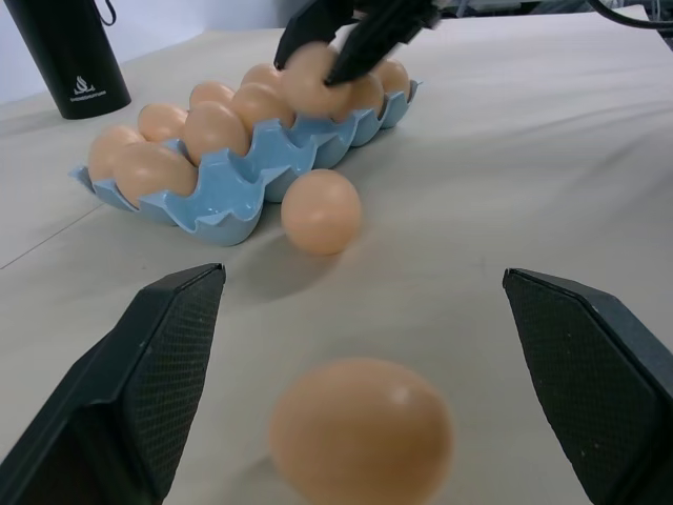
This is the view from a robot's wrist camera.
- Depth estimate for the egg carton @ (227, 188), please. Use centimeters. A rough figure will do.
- approximately 23 centimeters
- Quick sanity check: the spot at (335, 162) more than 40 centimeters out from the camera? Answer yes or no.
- no
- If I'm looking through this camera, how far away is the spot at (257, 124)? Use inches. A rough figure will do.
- approximately 10 inches
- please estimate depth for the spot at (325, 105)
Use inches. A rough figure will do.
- approximately 10 inches
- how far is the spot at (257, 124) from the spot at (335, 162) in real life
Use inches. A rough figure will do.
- approximately 2 inches
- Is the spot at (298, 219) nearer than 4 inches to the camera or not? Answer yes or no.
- no
